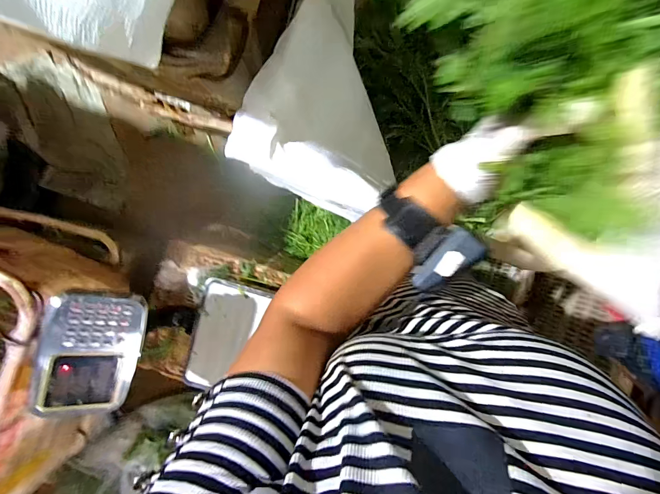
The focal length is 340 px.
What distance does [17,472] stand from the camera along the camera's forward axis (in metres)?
0.764

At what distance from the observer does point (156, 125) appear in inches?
49.51

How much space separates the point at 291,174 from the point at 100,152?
1.226m

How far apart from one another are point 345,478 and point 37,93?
5.098ft

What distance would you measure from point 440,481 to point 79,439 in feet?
4.035

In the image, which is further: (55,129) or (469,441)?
(55,129)

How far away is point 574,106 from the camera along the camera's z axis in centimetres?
20.6

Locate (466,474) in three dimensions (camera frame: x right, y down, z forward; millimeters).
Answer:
(73, 122, 184)

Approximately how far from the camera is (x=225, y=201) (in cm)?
131.2

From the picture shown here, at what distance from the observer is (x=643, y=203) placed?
205mm

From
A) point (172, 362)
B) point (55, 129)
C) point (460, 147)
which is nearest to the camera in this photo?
point (460, 147)

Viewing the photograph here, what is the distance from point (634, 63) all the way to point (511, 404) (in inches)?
8.30

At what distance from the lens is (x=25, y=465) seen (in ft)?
2.572

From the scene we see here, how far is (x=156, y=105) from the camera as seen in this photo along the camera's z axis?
800mm

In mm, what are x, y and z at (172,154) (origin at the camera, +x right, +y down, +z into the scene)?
(-589, -348, 1293)

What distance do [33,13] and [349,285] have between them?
0.908 feet

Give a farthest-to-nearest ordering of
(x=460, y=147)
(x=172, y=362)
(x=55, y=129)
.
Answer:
(x=55, y=129)
(x=172, y=362)
(x=460, y=147)

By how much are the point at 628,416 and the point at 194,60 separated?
55.7 centimetres

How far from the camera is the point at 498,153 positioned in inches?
10.26

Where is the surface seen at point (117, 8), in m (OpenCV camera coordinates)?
(-0.115, -0.129, 0.186)

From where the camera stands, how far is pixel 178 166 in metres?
1.293

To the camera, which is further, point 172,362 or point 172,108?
point 172,362

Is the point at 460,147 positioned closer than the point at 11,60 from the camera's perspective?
Yes
